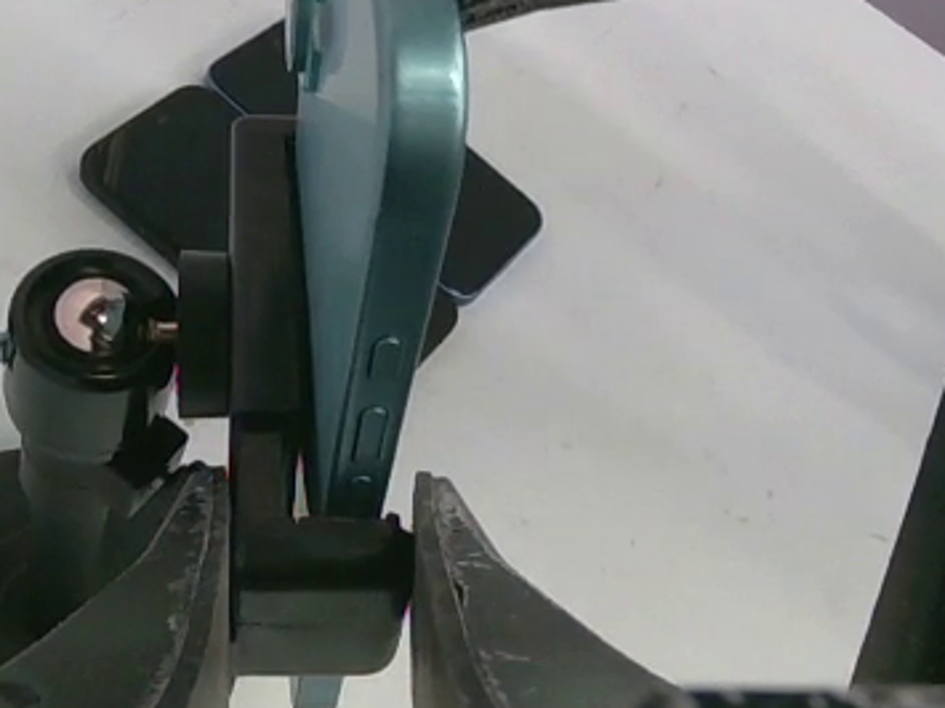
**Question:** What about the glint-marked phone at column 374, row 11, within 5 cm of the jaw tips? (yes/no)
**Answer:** No

